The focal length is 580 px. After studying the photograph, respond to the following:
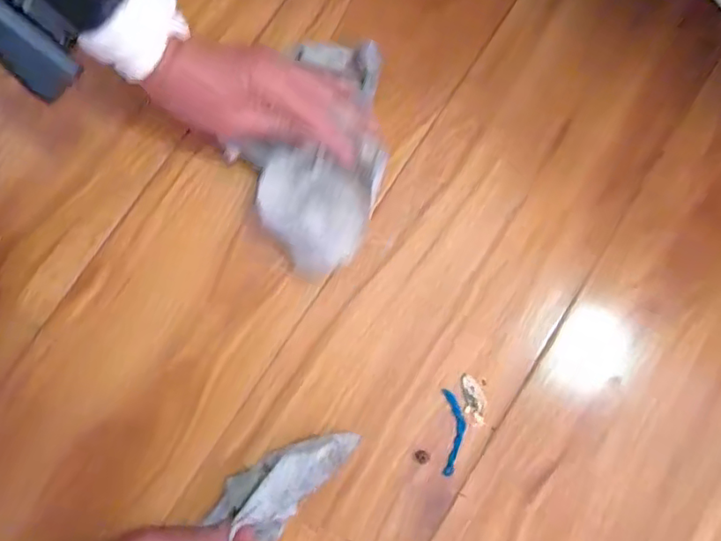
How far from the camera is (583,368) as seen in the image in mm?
396

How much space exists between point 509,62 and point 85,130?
0.321m

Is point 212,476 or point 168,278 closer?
point 212,476

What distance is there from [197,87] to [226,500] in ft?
0.861

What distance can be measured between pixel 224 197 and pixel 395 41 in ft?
0.603

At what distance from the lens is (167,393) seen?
15.21 inches

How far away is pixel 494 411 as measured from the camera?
384mm

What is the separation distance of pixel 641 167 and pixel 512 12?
150 mm

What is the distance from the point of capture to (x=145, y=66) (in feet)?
1.139

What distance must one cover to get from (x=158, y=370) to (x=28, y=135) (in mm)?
200

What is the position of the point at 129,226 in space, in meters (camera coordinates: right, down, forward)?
(-0.168, -0.032, 0.419)

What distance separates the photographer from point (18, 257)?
408 millimetres

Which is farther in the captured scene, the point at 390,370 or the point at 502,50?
the point at 502,50

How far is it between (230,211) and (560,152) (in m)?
0.244

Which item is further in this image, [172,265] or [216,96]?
[172,265]

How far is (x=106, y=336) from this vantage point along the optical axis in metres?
0.399

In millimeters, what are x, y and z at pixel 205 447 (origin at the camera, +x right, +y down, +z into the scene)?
(-100, 114, 373)

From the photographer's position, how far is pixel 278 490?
0.349 meters

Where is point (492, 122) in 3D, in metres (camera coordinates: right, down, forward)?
(0.100, -0.112, 0.438)

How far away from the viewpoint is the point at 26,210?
417 mm

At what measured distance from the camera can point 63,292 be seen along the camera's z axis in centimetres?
40.7
